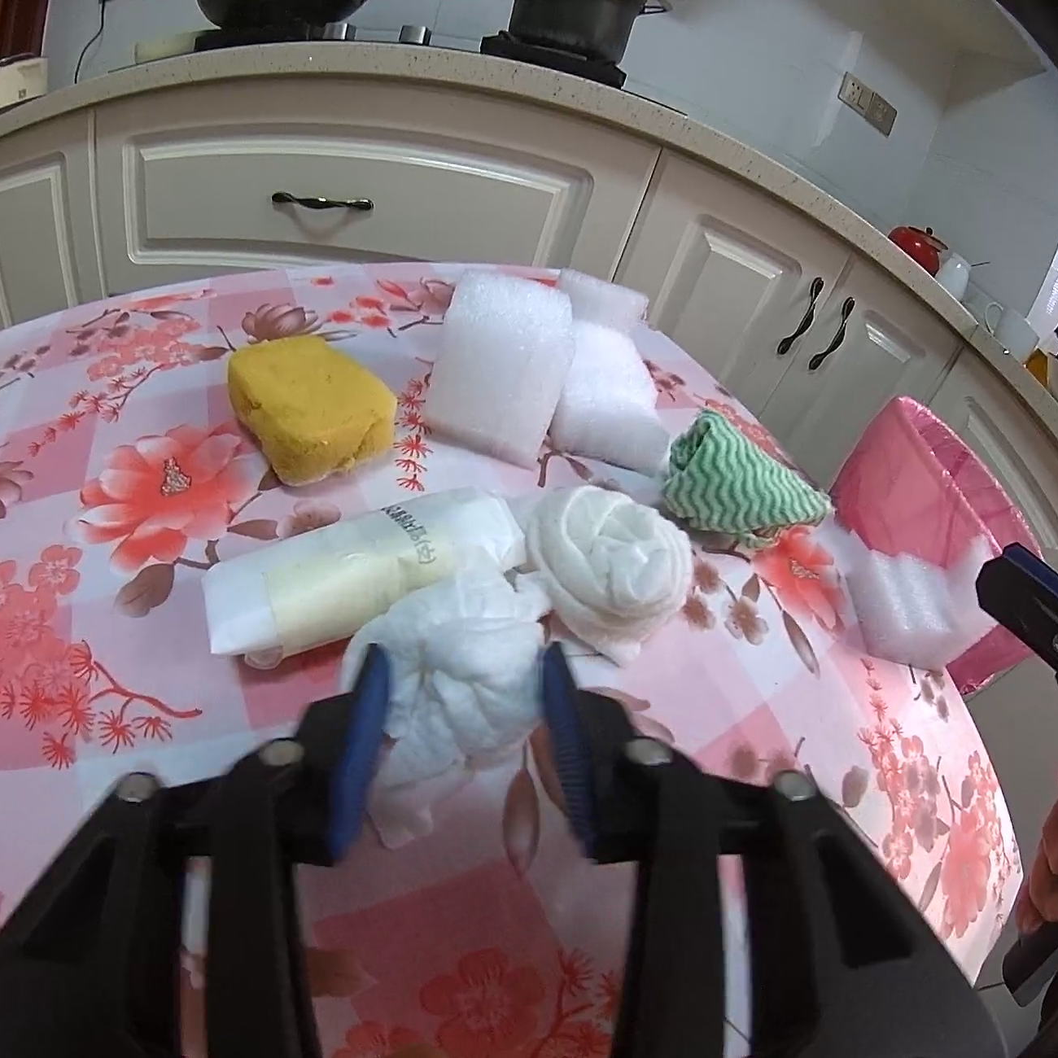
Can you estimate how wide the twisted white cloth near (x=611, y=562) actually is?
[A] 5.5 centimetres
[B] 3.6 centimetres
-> [A]
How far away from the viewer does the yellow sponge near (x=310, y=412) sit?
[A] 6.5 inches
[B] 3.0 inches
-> [A]
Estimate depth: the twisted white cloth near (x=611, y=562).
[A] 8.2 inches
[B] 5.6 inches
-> [B]
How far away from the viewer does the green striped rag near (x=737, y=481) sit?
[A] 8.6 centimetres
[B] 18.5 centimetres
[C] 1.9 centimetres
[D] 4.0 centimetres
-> [B]
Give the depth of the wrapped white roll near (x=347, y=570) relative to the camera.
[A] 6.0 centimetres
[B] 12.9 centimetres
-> [B]
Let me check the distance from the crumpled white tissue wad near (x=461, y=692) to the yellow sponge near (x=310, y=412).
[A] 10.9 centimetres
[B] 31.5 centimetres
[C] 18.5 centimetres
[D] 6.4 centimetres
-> [A]
